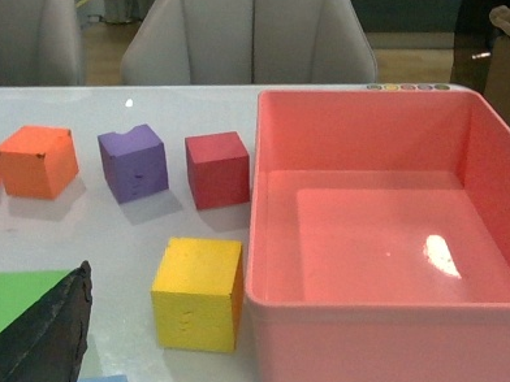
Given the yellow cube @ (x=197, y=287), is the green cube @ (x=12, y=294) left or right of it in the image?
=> Left.
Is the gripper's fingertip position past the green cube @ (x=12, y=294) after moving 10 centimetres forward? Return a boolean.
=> False
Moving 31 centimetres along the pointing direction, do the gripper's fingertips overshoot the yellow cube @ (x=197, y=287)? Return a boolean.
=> True
